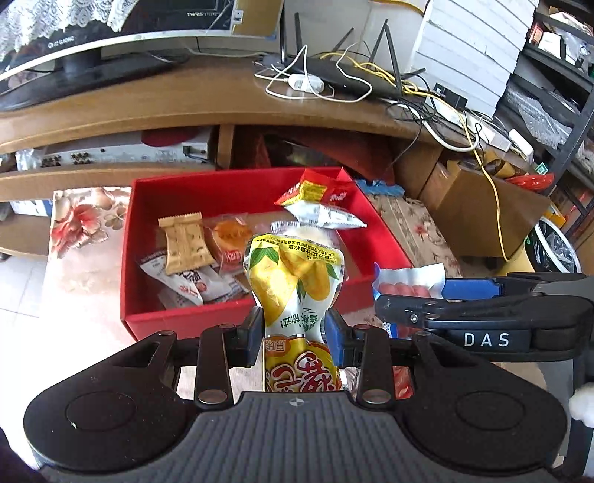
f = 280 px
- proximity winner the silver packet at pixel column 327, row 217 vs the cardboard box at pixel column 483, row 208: The silver packet
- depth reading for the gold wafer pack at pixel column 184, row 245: 268 mm
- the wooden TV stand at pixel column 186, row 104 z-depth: 308 mm
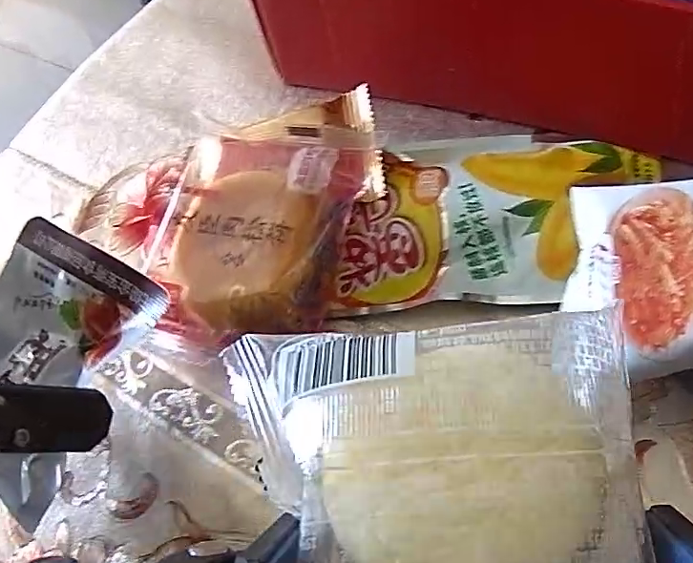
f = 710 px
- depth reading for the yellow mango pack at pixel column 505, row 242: 225 mm
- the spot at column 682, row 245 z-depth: 180 mm
